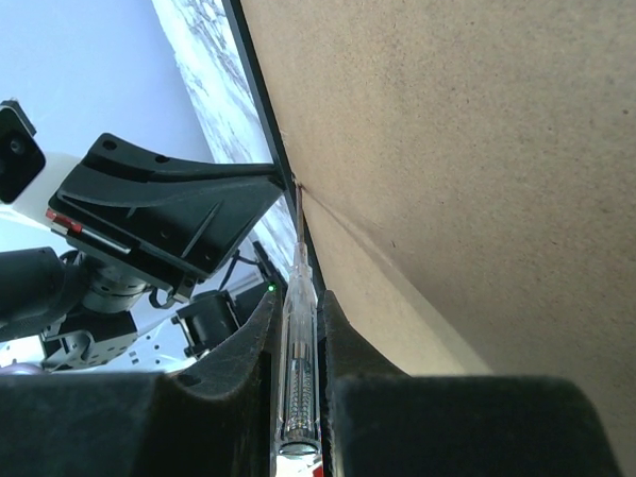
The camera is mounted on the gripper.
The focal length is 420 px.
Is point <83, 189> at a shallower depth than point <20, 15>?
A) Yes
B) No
A) Yes
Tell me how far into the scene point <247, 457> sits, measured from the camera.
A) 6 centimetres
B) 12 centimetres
A) 6 centimetres
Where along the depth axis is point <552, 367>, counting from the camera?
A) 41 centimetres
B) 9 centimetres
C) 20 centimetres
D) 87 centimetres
B) 9 centimetres
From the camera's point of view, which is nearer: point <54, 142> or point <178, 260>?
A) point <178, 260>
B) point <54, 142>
A) point <178, 260>
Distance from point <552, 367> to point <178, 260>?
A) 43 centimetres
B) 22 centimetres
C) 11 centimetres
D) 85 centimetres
B) 22 centimetres
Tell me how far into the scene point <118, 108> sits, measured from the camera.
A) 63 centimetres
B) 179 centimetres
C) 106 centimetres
A) 63 centimetres
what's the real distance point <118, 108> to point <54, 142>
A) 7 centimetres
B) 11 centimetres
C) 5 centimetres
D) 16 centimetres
B) 11 centimetres
